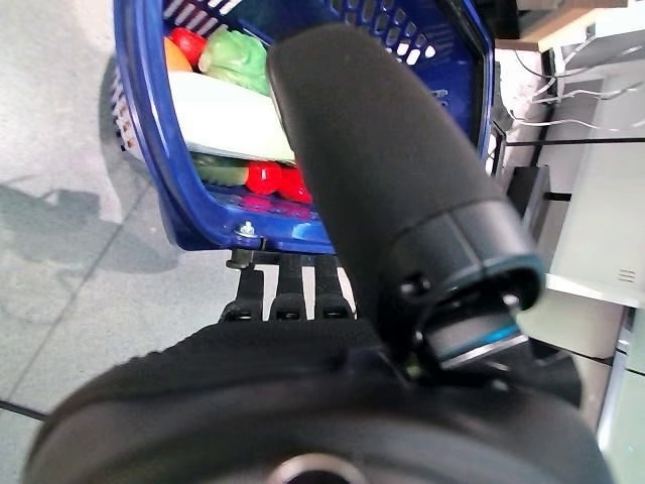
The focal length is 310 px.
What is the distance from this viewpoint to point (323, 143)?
0.062m

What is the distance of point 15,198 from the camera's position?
0.362 meters

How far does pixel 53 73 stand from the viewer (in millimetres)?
363

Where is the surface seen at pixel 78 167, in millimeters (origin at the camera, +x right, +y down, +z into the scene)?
(-312, -88, 397)

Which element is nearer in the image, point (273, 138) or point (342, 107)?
point (342, 107)

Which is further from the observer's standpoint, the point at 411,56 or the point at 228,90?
the point at 411,56

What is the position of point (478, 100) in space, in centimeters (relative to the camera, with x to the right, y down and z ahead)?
(22.0, -18.8, 42.8)

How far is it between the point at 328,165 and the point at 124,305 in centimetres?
51.6

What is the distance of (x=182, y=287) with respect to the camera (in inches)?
20.47

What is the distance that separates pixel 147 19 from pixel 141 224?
37.2 centimetres

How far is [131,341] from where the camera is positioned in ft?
1.581

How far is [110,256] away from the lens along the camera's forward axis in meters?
0.440

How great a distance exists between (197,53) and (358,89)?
0.415 meters

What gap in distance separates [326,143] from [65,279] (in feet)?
1.617

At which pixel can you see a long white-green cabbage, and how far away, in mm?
(228,116), 300 mm

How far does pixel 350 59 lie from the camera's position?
0.217 ft

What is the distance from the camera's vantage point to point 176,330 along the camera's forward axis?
528mm

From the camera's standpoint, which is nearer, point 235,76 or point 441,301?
point 441,301
